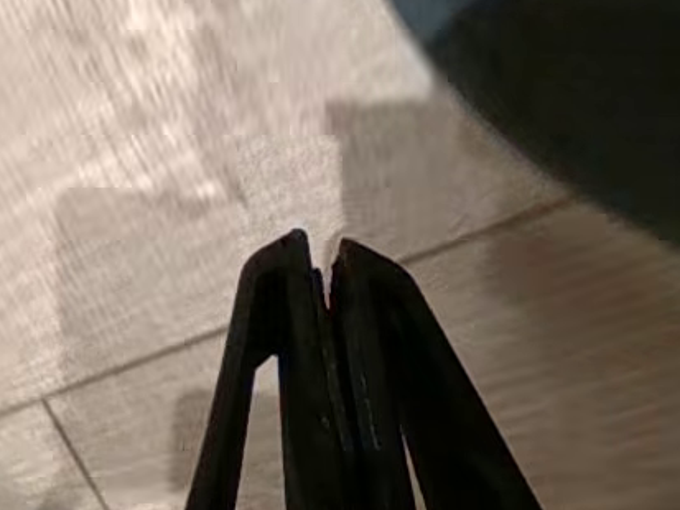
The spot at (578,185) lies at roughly 14.7 centimetres from the camera.
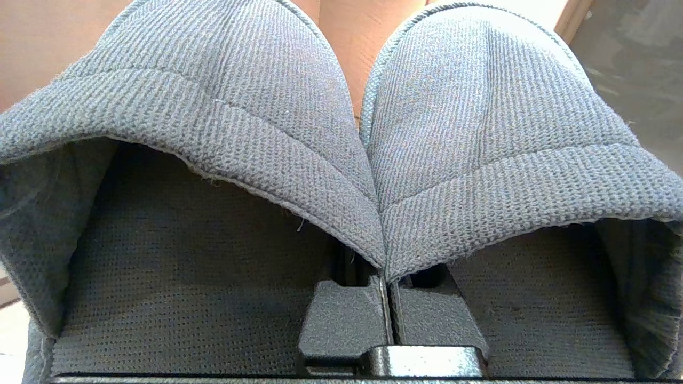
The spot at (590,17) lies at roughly 95.8 centimetres from the camera.
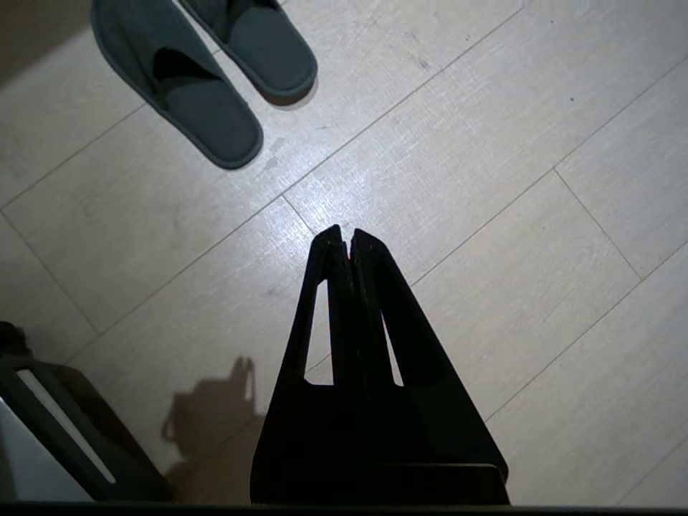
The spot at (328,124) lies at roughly 60.6 centimetres from the camera.
